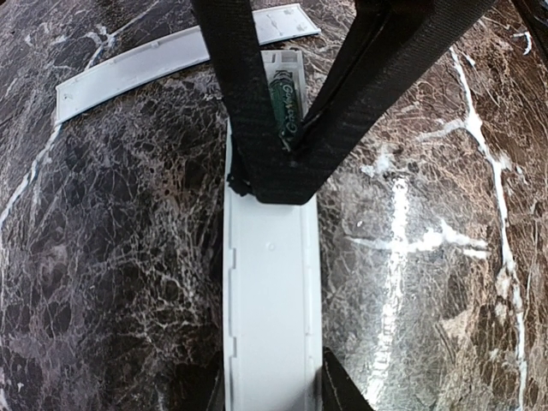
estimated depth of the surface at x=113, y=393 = 91mm.
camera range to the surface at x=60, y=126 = 124mm.
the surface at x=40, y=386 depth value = 88mm.
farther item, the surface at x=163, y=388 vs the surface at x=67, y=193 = The surface at x=67, y=193.
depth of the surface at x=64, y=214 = 111mm.
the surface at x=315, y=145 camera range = 70mm.
